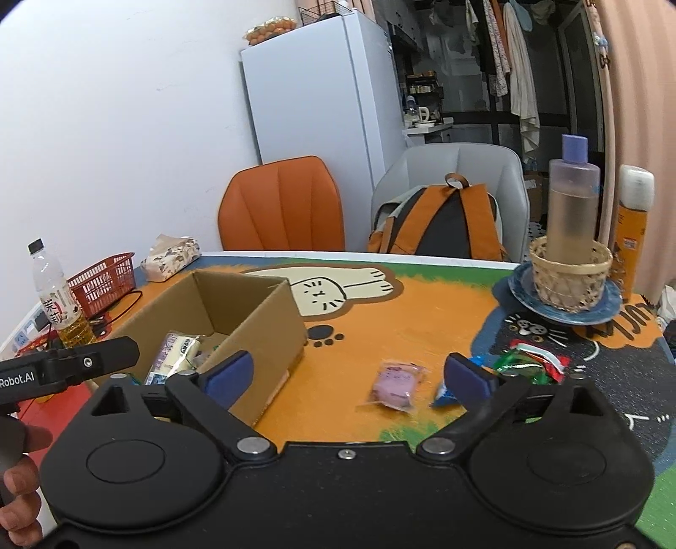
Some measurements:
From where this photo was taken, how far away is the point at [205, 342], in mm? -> about 395 millimeters
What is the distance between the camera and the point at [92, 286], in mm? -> about 520 millimeters
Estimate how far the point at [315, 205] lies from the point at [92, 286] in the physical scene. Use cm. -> about 80.0 centimeters
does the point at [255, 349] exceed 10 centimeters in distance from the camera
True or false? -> true
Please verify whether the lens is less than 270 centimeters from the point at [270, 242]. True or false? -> true
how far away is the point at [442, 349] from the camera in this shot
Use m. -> about 0.335 meters
